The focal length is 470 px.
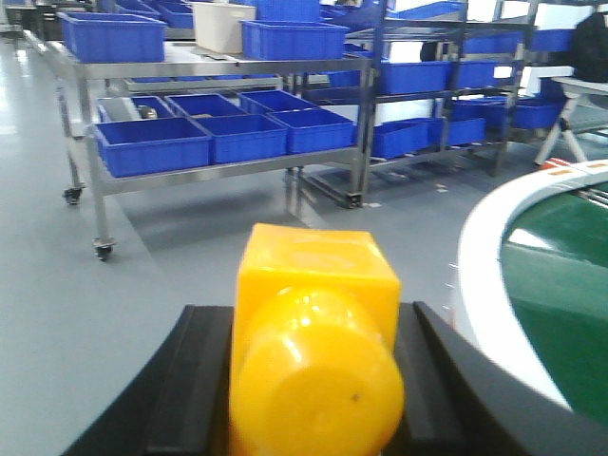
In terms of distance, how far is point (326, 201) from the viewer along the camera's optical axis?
2949 mm

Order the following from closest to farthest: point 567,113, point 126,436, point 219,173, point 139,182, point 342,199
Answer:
point 126,436
point 139,182
point 219,173
point 342,199
point 567,113

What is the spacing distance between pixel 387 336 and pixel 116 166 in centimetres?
212.9

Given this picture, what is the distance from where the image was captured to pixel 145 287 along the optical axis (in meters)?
1.993

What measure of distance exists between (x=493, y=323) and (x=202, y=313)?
53.9cm

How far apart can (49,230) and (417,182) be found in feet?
7.619

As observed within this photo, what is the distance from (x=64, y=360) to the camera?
5.213ft

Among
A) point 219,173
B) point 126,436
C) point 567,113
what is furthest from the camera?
point 567,113

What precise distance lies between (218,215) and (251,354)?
8.647 ft

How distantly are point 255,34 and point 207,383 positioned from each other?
2413 mm

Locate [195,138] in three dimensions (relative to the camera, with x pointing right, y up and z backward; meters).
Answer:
(-0.495, 0.348, -2.187)

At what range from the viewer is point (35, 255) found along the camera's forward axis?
7.182ft

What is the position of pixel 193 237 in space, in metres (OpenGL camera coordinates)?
(-0.555, -0.127, -2.405)

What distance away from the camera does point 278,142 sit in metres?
2.451

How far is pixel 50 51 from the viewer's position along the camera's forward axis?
69.04 inches

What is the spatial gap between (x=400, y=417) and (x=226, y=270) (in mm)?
2101

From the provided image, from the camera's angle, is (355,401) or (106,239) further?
(106,239)

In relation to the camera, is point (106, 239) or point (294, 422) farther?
point (106, 239)

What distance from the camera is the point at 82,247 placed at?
7.450ft

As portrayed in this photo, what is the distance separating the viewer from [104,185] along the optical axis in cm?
201.4

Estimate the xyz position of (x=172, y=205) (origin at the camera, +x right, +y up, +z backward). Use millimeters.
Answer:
(-756, 43, -2752)

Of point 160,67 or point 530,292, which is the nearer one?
point 530,292

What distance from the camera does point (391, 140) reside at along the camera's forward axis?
9.777ft
